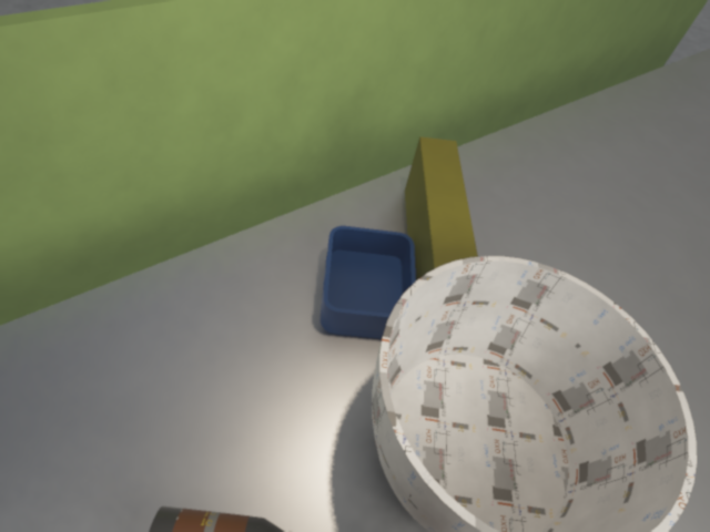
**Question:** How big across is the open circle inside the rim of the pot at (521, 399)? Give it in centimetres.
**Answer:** 20.7

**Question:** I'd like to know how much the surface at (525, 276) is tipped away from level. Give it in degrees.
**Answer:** 88

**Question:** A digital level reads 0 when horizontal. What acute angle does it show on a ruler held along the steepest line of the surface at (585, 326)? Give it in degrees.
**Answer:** 85

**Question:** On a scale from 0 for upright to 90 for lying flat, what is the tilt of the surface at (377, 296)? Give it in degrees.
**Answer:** 90

